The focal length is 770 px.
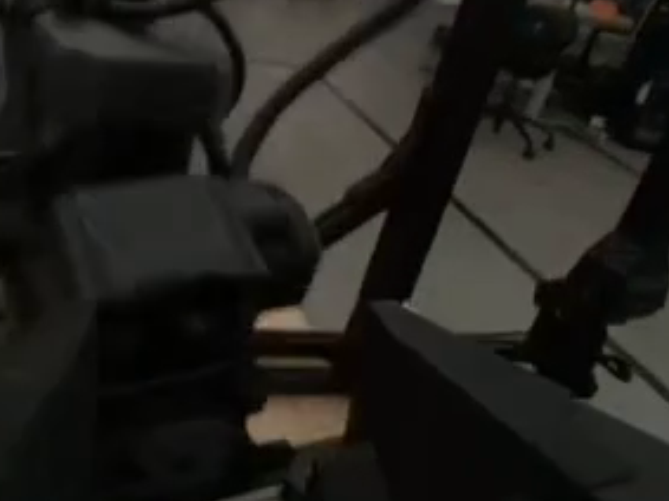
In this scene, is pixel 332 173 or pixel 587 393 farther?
pixel 332 173

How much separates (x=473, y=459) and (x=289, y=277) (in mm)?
114

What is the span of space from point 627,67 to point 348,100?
196.4 centimetres

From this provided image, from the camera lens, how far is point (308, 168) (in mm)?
3545

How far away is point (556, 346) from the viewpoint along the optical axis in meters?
0.856

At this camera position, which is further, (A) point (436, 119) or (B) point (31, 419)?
(A) point (436, 119)

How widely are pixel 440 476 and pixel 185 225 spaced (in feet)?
0.358

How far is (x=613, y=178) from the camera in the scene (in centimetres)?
508.9

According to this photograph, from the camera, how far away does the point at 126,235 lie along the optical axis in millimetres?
175

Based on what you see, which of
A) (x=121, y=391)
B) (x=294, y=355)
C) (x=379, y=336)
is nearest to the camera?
(x=379, y=336)

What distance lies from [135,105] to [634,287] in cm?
65.9

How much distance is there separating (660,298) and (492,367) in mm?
763

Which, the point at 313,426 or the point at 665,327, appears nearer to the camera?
the point at 313,426

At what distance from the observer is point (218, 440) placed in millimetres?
199

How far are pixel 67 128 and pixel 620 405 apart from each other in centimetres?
276.8

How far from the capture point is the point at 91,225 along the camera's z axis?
0.175 meters

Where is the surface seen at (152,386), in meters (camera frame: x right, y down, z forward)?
(-0.046, 0.034, 0.189)

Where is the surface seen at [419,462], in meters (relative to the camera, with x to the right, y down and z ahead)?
(0.009, 0.024, 0.093)

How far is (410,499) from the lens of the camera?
0.097 m

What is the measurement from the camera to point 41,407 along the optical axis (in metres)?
0.069

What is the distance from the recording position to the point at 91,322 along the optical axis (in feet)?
0.310

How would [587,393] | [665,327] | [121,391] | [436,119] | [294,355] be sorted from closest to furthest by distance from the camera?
[121,391] < [436,119] < [294,355] < [587,393] < [665,327]

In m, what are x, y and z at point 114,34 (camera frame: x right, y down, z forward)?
(-0.071, -0.070, 0.237)
